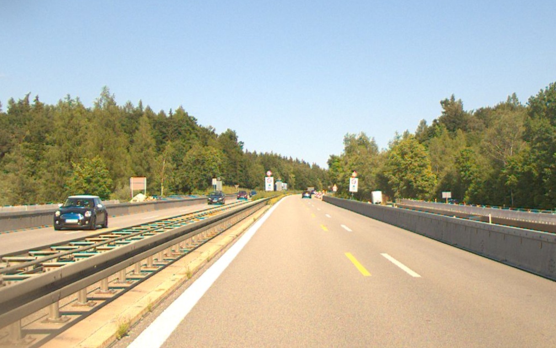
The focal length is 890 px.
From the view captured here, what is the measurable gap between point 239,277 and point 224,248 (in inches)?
287

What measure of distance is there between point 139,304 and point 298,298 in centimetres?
242

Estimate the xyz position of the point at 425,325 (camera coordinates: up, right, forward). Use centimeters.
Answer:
(-163, 167, 1000)

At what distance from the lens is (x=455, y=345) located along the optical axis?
881cm

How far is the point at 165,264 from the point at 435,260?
618 centimetres

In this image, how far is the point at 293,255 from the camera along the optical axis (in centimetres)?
2037

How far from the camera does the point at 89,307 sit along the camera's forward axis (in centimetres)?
1052

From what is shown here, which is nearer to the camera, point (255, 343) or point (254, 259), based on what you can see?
point (255, 343)

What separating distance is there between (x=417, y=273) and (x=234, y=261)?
4153 millimetres

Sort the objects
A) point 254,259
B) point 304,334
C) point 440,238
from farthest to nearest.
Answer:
point 440,238, point 254,259, point 304,334

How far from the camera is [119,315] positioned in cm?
924

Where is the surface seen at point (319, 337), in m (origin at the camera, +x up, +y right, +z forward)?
(-1.59, 0.42, 9.05)

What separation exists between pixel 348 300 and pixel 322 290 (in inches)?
41.5

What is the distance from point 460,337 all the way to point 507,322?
4.60ft

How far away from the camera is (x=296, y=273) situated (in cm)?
1590

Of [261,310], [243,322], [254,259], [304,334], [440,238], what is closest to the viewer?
[304,334]

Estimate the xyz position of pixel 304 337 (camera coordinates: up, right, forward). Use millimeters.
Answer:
(-1606, 269, 9151)

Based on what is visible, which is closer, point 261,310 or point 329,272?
point 261,310

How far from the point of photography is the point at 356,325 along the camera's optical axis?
32.4 ft

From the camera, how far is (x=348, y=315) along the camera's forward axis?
10.6 m

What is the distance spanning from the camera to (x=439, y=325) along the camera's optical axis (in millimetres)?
9966

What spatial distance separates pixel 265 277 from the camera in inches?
596
